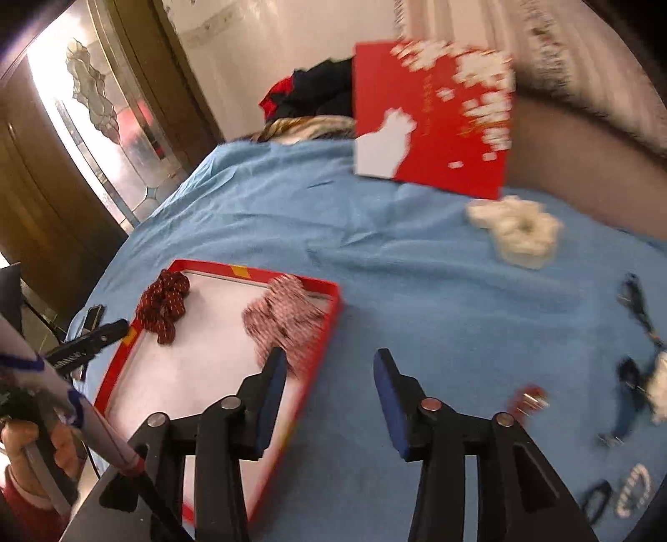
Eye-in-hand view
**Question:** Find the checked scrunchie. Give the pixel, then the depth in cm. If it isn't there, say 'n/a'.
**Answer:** (284,321), 21.1 cm

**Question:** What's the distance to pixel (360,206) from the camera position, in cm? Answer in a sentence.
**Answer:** Measured from the camera, pixel (360,206) is 34.4 cm away.

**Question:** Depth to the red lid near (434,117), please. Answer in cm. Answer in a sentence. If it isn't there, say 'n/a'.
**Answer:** As far as I can tell, the red lid near (434,117) is 27.7 cm from the camera.

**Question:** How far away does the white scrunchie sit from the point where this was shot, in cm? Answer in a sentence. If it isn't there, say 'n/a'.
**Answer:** The picture puts the white scrunchie at a depth of 22.7 cm.

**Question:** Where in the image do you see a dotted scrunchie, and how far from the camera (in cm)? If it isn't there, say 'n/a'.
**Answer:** (165,302), 26.7 cm

